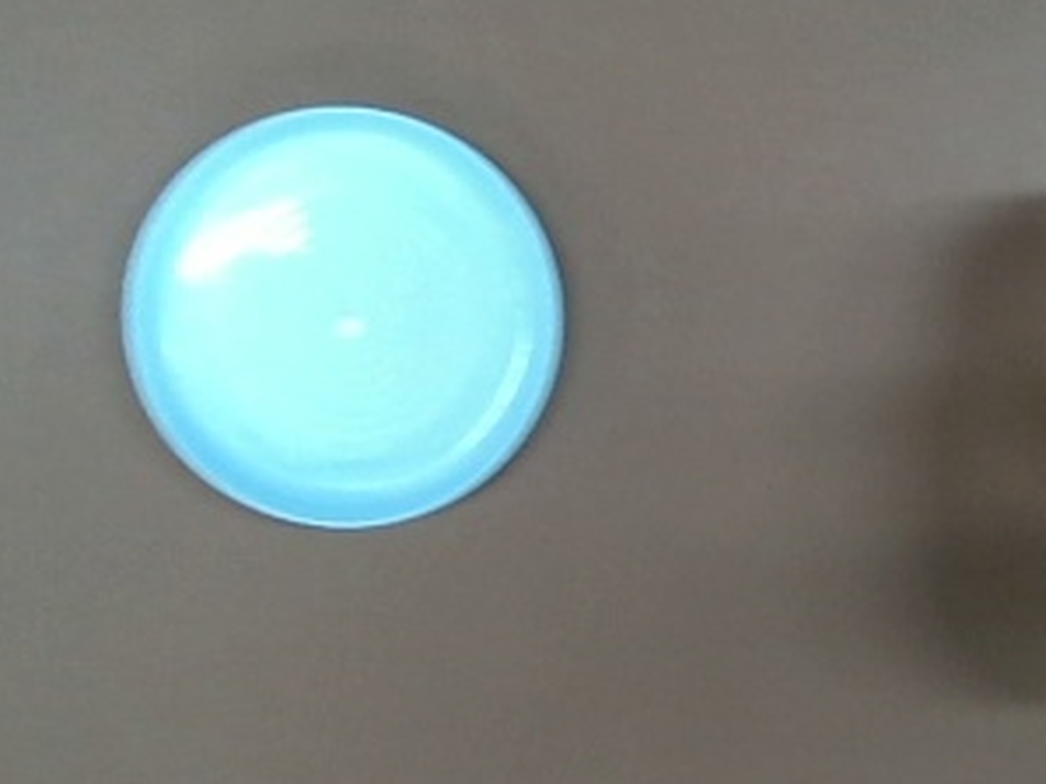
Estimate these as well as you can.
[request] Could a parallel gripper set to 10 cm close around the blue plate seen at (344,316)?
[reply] No.
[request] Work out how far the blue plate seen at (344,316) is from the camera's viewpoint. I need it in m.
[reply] 0.611
